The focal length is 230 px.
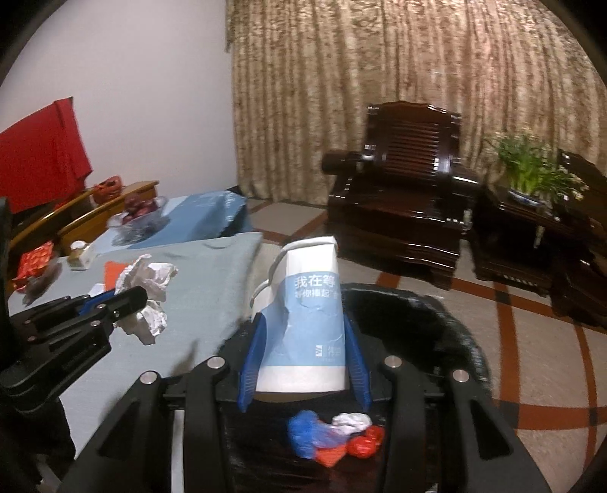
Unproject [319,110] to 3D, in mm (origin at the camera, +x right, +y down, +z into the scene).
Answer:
(134, -1351, 1814)

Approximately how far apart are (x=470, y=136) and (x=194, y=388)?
6.500 feet

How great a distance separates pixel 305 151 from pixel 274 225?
0.810 m

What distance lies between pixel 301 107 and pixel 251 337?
229.6 cm

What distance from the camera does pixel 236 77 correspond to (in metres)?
1.972

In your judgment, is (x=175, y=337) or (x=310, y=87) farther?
(x=310, y=87)

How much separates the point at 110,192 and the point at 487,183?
100.90 inches

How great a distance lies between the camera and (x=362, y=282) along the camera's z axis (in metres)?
1.219

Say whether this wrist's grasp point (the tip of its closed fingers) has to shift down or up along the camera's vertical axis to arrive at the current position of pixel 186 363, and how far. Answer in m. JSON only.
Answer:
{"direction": "down", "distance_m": 0.111}

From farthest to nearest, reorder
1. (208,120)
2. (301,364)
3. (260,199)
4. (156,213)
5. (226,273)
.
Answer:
1. (260,199)
2. (208,120)
3. (156,213)
4. (226,273)
5. (301,364)

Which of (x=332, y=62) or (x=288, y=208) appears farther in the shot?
(x=288, y=208)

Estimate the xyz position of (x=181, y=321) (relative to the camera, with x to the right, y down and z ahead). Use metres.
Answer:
(-0.208, 0.107, 0.347)

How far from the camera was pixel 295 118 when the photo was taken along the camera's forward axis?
1947 mm

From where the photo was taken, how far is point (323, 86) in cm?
166.9

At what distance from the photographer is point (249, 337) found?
0.093 meters

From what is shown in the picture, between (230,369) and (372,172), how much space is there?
172.1 cm

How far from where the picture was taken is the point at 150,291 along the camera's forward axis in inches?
6.97

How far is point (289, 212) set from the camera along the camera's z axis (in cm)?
215.9

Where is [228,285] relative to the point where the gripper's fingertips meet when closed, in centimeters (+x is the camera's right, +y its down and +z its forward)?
(-13.1, 1.0, 25.4)

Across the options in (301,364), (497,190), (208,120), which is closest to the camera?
(301,364)

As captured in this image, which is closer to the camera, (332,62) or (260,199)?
(332,62)

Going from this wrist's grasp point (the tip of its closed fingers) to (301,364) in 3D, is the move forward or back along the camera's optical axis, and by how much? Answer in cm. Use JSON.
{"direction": "back", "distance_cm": 3.8}

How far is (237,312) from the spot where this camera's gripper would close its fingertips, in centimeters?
24.7

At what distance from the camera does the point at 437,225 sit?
1.016 meters

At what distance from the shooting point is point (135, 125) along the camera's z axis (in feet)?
4.377

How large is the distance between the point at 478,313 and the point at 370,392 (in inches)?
48.58

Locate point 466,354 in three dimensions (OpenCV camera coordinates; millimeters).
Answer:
(214, 127, 236)
